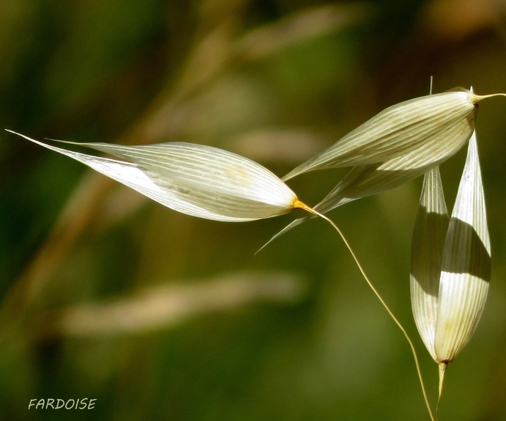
> Work out how long the hanging seed pod at 192,179 is. (Unit: millimeters)
24 millimetres
> Set the gripper width for the hanging seed pod at 192,179: how wide is it? (Unit: millimeters)
5 millimetres
